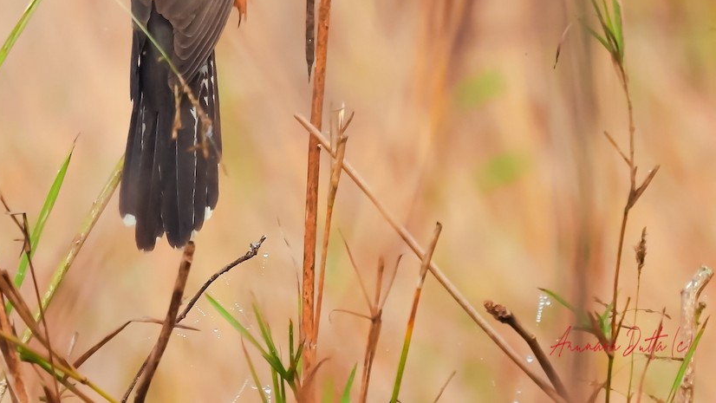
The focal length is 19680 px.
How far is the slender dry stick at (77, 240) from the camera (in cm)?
973.5
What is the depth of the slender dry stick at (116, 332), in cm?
965.4
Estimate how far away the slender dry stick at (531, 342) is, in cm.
965.6
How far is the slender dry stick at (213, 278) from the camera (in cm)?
970.0
